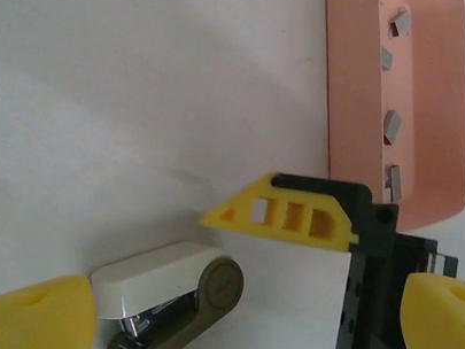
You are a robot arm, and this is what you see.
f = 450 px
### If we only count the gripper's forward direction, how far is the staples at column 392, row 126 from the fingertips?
Approx. 24.3 cm

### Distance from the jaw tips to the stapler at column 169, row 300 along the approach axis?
Approx. 7.0 cm

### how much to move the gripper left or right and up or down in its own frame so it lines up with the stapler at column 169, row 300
Left by 3.2 cm, then down by 7.5 cm

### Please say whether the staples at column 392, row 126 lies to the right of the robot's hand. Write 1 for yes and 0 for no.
1

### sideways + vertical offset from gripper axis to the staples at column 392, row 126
Right by 11.2 cm, then down by 7.6 cm

